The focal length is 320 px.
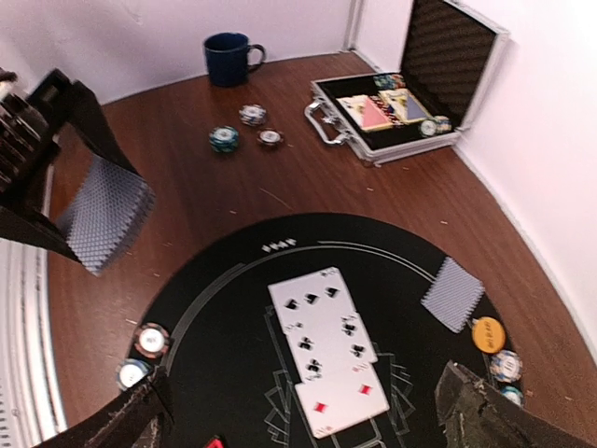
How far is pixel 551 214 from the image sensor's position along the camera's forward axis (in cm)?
39.5

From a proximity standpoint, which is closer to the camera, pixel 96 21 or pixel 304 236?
pixel 304 236

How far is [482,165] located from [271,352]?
47.2 centimetres

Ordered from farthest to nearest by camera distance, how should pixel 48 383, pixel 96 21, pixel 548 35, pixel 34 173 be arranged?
1. pixel 96 21
2. pixel 548 35
3. pixel 48 383
4. pixel 34 173

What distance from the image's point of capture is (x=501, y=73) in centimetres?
40.5

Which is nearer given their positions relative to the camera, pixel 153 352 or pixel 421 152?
pixel 153 352

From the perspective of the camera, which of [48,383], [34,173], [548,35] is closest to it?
[34,173]

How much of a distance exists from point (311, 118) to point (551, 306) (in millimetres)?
507

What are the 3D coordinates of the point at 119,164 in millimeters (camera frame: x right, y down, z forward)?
(-115, -35, 174)

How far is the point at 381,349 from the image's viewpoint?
13.05 inches

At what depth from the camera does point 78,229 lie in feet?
0.54

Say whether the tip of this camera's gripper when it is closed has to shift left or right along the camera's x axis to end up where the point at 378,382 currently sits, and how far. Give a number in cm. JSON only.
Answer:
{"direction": "right", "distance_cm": 8.1}

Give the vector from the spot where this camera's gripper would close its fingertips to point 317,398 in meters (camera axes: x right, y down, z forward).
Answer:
(0.014, 0.130, 0.205)

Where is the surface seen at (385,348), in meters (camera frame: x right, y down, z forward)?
(0.094, 0.144, 0.332)

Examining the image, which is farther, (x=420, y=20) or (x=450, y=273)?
(x=420, y=20)

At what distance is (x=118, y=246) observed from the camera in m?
0.16

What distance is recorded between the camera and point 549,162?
1.235 feet

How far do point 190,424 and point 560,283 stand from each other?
56.5cm

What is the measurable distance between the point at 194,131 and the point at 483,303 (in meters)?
0.52

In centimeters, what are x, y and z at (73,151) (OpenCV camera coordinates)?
(-41.6, -12.6, 46.0)

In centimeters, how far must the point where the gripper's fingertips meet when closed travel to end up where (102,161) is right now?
18.4

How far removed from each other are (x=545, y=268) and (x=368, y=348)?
0.34m

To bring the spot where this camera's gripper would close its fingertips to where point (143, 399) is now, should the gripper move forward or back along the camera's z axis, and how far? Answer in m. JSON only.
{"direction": "back", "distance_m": 0.020}

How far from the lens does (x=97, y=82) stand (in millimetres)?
545

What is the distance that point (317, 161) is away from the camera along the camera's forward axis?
0.48 metres

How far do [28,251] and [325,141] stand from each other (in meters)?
0.50

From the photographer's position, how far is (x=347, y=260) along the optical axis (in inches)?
15.38
